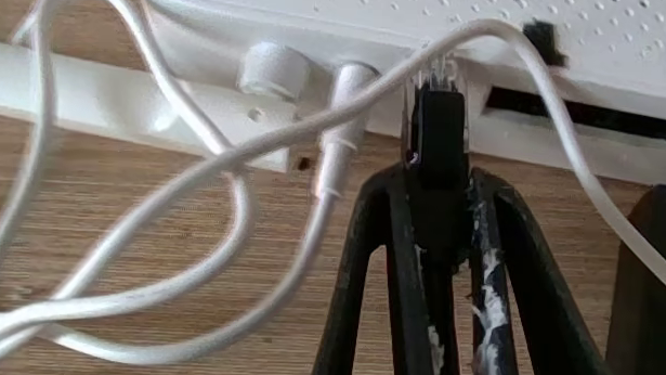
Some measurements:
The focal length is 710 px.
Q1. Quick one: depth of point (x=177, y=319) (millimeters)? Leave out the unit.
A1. 167

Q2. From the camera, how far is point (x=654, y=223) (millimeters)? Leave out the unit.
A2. 158

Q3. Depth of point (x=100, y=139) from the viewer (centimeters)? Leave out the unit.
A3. 18.7

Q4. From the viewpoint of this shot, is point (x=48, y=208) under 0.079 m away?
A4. No.

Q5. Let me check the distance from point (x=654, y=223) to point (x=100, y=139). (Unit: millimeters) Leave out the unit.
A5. 140

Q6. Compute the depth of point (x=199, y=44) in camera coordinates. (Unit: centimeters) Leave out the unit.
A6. 17.4

